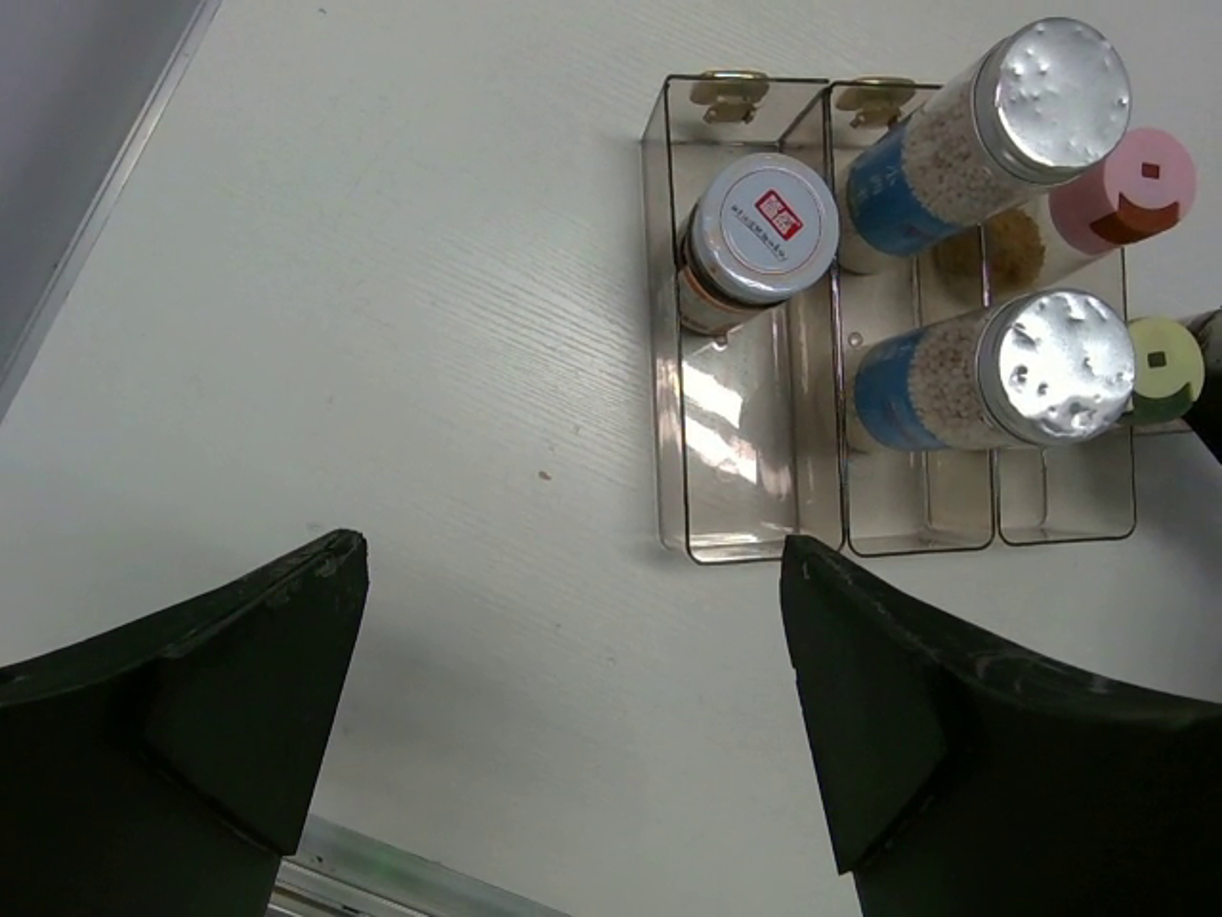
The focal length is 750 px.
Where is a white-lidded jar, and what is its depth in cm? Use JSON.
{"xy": [760, 234], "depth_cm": 31.2}
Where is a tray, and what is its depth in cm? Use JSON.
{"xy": [757, 463], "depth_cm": 41.1}
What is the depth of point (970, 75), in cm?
28.3
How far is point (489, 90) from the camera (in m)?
0.394
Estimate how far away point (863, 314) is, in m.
0.419
